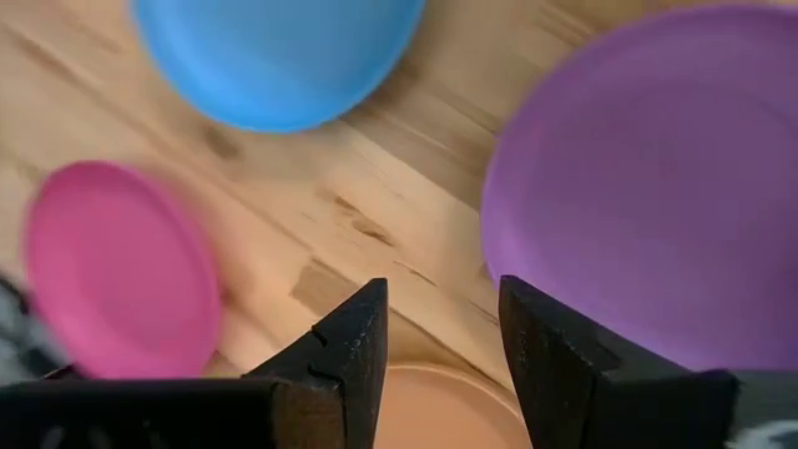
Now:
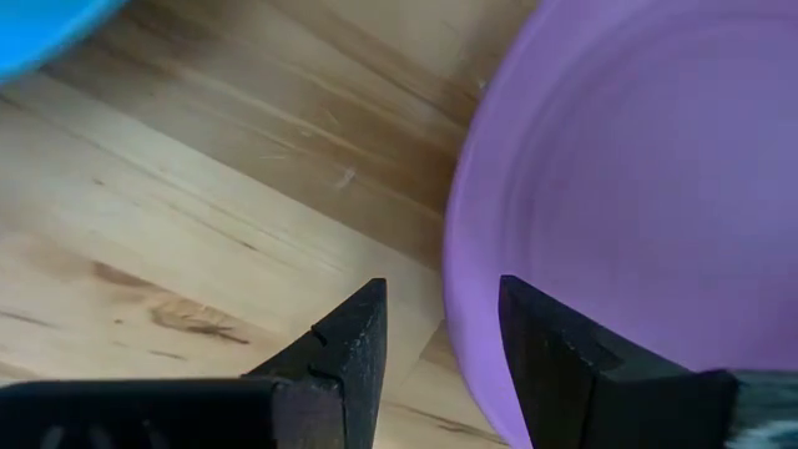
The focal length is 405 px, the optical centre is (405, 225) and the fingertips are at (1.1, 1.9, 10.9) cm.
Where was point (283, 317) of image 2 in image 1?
[408, 234]
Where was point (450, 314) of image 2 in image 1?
[487, 258]
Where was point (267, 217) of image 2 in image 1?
[411, 184]
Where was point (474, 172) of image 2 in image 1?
[503, 157]
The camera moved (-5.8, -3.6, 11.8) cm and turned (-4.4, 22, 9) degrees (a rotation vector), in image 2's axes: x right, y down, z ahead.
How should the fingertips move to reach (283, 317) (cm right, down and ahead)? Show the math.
Same point in image 1: (408, 234)
Lens distortion: small
Without the rotation = (408, 234) rotated by (4.4, -22, -9) degrees = (244, 214)
Shift in y = 214 - 317 = -103 px
Pixels from centre = 214 - 225 = -11 px
Depth = (focal length * move down - pixels from centre * move ahead) / shift = (405 * (-3.6) - (-11) * 11.8) / (-103) = (-1458 - (-129.8)) / (-103) = -1328.2 / (-103) = 12.9 cm
Right of the camera = (x - centre x) * depth / focal length = (283 - 405) * 12.9 / 405 = -3.9 cm
Down from the camera = (y - centre y) * depth / focal length = (317 - 225) * 12.9 / 405 = 2.9 cm
From the fingertips = (right, down, depth) - fingertips = (-3.9, 2.9, 12.9) - (1.1, 1.9, 10.9) = (-5.0, 1.0, 2.0) cm
Is that point where the fingertips would close? maybe
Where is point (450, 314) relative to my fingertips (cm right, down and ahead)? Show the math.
Same point in image 1: (487, 258)
Lens distortion: small
Without the rotation = (487, 258) rotated by (4.4, -22, -9) degrees = (332, 226)
Shift in x = 332 - 450 = -118 px
Pixels from centre = 332 - 405 = -73 px
Depth = (focal length * move right - pixels from centre * move ahead) / shift = (405 * (-5.8) - (-73) * 11.8) / (-118) = (-2349 - (-861.4)) / (-118) = -1487.6 / (-118) = 12.6 cm
Right of the camera = (x - centre x) * depth / focal length = (450 - 405) * 12.6 / 405 = 1.4 cm
Down from the camera = (y - centre y) * depth / focal length = (314 - 225) * 12.6 / 405 = 2.8 cm
From the fingertips = (right, down, depth) - fingertips = (1.4, 2.8, 12.6) - (1.1, 1.9, 10.9) = (0.3, 0.9, 1.7) cm
Is that point where the fingertips would close? maybe
